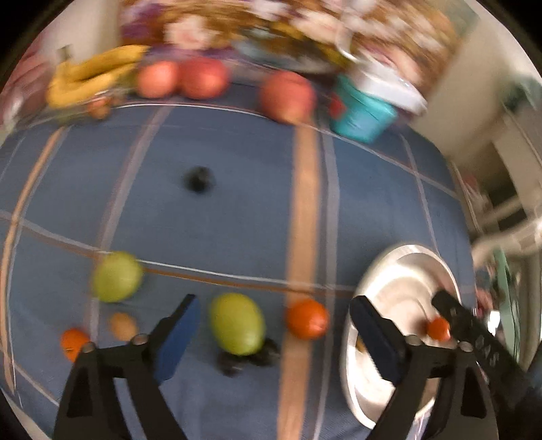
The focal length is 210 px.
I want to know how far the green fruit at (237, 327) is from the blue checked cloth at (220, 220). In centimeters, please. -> Somewhere around 10.2 cm.
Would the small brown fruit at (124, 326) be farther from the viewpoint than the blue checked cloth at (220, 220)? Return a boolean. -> false
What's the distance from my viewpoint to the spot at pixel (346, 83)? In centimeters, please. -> I'd say 22.7 cm.
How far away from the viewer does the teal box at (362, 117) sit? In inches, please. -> It's 10.0 in away.
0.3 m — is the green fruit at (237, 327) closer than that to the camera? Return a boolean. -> true
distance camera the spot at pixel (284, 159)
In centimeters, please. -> Around 23.5 cm.
